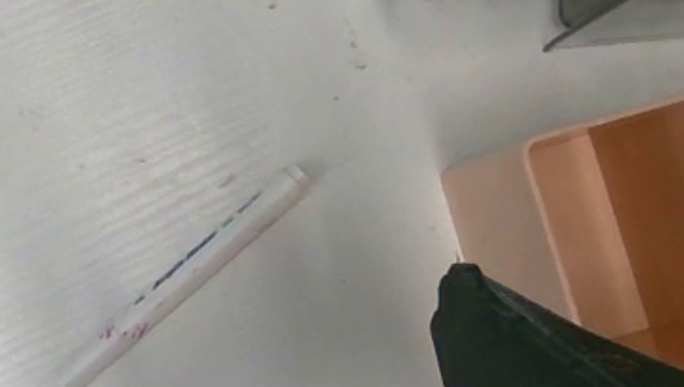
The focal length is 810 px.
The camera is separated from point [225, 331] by 312 millimetres.
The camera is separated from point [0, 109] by 304 millimetres.
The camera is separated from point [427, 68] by 332 millimetres.
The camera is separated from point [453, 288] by 144 millimetres.
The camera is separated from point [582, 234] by 334 millimetres.
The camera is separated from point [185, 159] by 314 millimetres.
